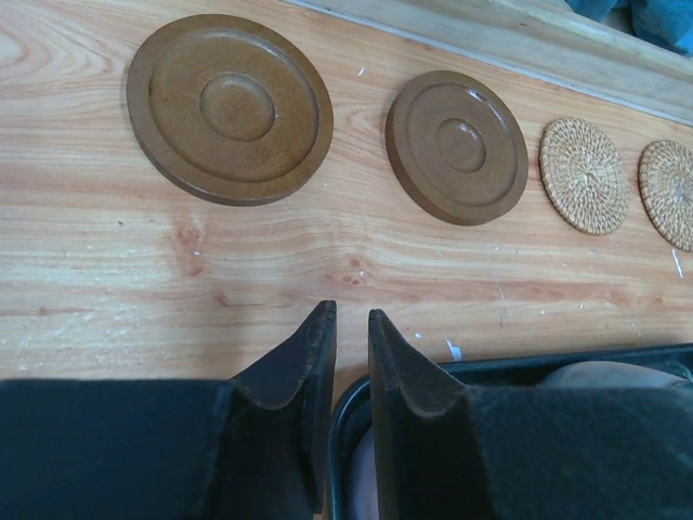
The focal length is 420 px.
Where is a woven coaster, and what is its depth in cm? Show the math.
Location: (583, 173)
Edges: (565, 119), (603, 234)
Size in pixels = √((603 - 565)² + (234 - 119)²) = 121 px
True size ≈ 9.7 cm
Distance = focal length · true size / size in pixels = 420 · 9.7 / 121 = 33.7 cm
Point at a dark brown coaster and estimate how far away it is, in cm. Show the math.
Location: (230, 105)
Edges: (143, 45), (313, 173)
Size in pixels = √((313 - 143)² + (173 - 45)²) = 213 px
True size ≈ 10.7 cm
Distance = focal length · true size / size in pixels = 420 · 10.7 / 213 = 21.1 cm
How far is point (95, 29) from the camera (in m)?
0.217
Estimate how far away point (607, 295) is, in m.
0.326
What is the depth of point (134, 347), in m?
0.196
